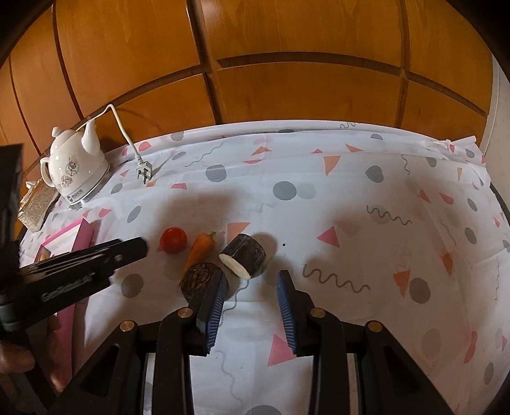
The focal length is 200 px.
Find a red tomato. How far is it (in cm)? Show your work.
Position in the image: (172, 241)
Opposite edges: (173, 227), (173, 253)
Size in pixels = 253 - 227 = 26 px
Actual size ~ 2.7 cm
Distance from the camera = focal length * actual size / size in pixels = 200 * 2.7 / 26 = 20.8 cm
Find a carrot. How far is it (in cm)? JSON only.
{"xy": [204, 242], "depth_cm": 18.8}
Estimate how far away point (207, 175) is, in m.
0.274
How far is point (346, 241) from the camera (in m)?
0.189
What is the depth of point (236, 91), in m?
0.303
